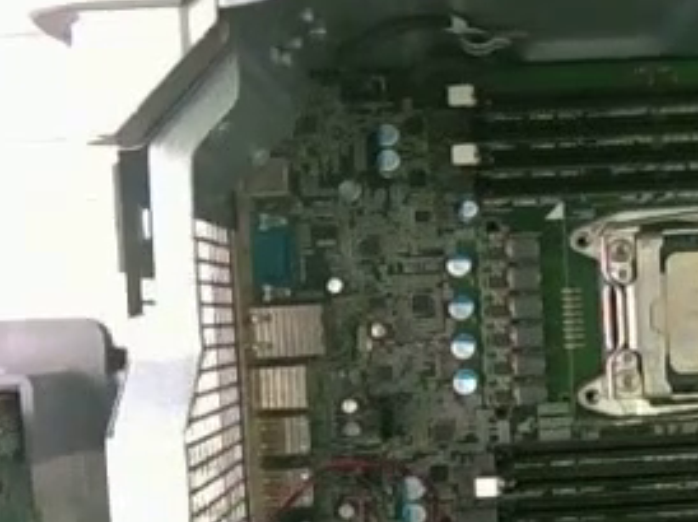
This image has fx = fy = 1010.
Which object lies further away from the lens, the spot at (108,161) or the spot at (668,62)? the spot at (668,62)
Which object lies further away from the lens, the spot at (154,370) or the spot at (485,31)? the spot at (485,31)
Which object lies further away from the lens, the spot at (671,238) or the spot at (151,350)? the spot at (671,238)
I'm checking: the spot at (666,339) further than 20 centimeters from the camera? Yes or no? yes
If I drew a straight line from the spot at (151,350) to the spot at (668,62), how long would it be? roughly 21.6 centimeters
